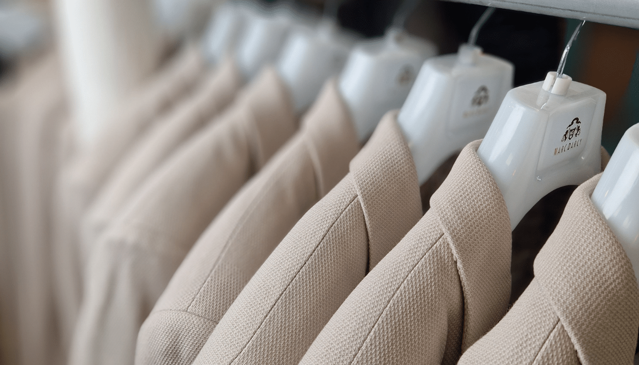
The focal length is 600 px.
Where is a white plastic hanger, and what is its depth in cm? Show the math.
Pixel: (544, 139)
Edges: (506, 205), (581, 24)
Span in the image = √((581 - 506)² + (205 - 24)²) = 196 px
Real span ≈ 16.9 cm
Depth = focal length · real span / span in the image = 600 · 16.9 / 196 = 51.7 cm
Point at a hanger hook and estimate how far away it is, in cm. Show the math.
Pixel: (568, 49)
Edges: (557, 78), (584, 20)
Span in the image = √((584 - 557)² + (78 - 20)²) = 64 px
Real span ≈ 5.6 cm
Depth = focal length · real span / span in the image = 600 · 5.6 / 64 = 52.5 cm
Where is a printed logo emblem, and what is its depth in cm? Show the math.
Pixel: (570, 137)
Edges: (557, 154), (579, 121)
Span in the image = √((579 - 557)² + (154 - 121)²) = 40 px
Real span ≈ 3.5 cm
Depth = focal length · real span / span in the image = 600 · 3.5 / 40 = 52.5 cm
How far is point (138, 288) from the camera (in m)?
0.690
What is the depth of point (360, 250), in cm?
54.5
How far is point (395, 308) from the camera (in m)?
0.469
